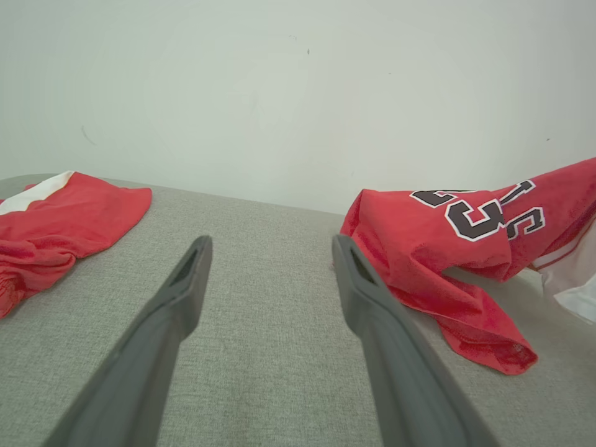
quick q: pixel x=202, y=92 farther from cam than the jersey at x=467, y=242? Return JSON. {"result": true}
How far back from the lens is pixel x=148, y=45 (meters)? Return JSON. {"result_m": 0.483}
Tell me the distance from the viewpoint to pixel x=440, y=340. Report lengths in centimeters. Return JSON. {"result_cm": 27.5}
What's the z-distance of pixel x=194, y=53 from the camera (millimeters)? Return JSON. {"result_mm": 501}
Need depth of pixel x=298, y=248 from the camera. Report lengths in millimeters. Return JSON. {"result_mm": 349}
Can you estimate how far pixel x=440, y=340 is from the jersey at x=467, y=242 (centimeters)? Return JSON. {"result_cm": 8.9}
